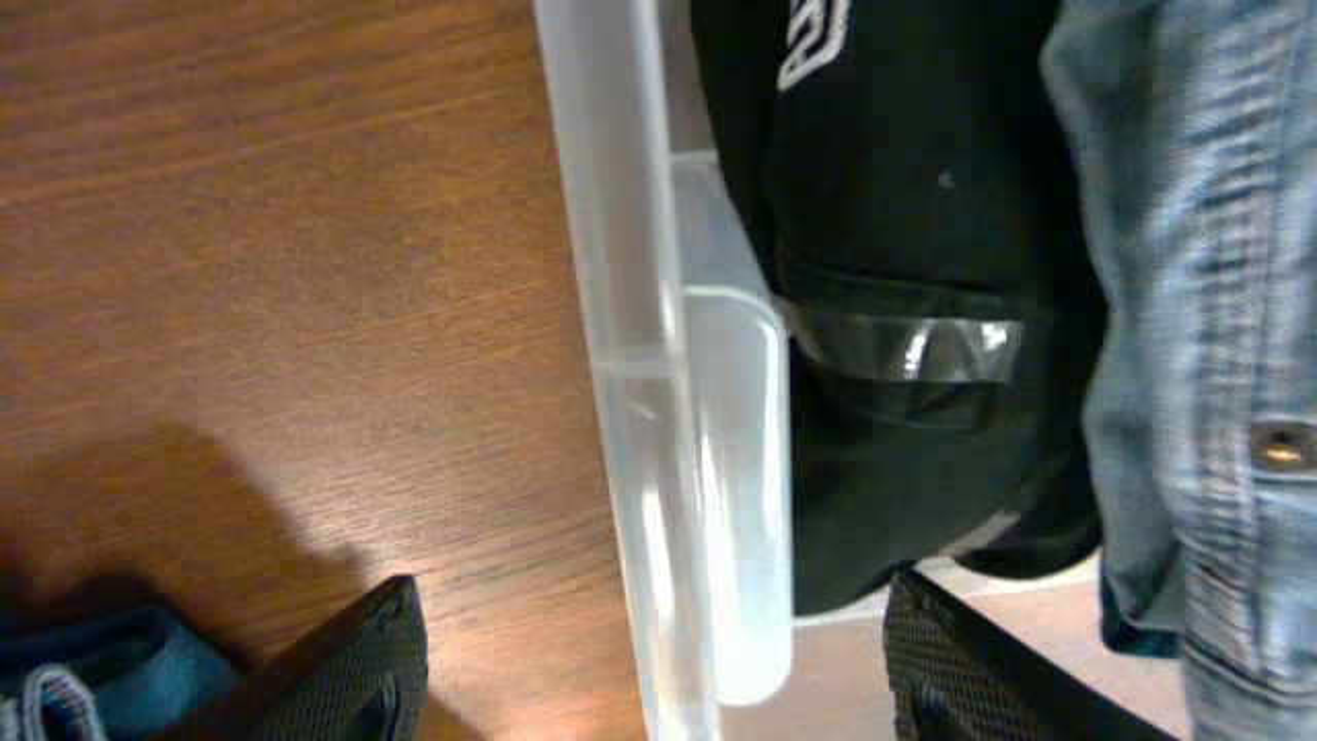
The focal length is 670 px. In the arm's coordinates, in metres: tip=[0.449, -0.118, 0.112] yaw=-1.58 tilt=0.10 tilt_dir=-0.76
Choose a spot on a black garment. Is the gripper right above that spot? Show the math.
Black garment: pixel (898, 173)
Where the gripper would land: (631, 331)
Error right in the image ~ 0.049 m
Error up in the image ~ 0.054 m
Image right, in the arm's axes = (cos(yaw), sin(yaw)) = (cos(-1.58), sin(-1.58)) = (-0.009, -1.000)
Image up, in the arm's axes = (-sin(yaw), cos(yaw)) = (1.000, -0.009)
Move = error right * image right + error up * image up = 0.049 * (-0.009, -1.000) + 0.054 * (1.000, -0.009) = (0.054, -0.049) m
Target = tip + move = (0.449, -0.118) + (0.054, -0.049) = (0.503, -0.167) m
Distance to move = sqrt(0.054**2 + (-0.049)**2) = 0.073 m
Lined up (within 0.02 m)? 0.073 >= 0.02, so no
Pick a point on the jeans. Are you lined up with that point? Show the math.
Jeans: pixel (1182, 75)
Where the gripper would land: (631, 331)
Error right in the image ~ 0.083 m
Error up in the image ~ 0.071 m
Image right, in the arm's axes = (cos(yaw), sin(yaw)) = (cos(-1.58), sin(-1.58)) = (-0.009, -1.000)
Image up, in the arm's axes = (-sin(yaw), cos(yaw)) = (1.000, -0.009)
Move = error right * image right + error up * image up = 0.083 * (-0.009, -1.000) + 0.071 * (1.000, -0.009) = (0.070, -0.084) m
Target = tip + move = (0.449, -0.118) + (0.070, -0.084) = (0.519, -0.202) m
Distance to move = sqrt(0.070**2 + (-0.084)**2) = 0.109 m
Lined up (within 0.02 m)? 0.109 >= 0.02, so no
